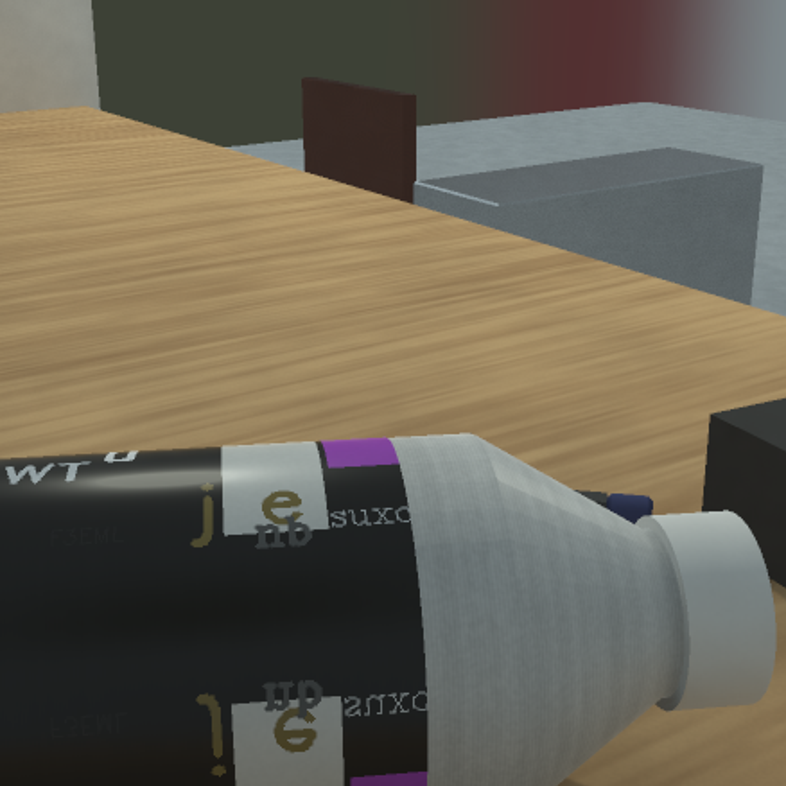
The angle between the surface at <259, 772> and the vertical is 2 deg.
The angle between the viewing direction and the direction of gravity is 69 deg.
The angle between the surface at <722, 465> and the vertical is 0 deg.
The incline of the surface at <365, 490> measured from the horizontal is 18 deg.
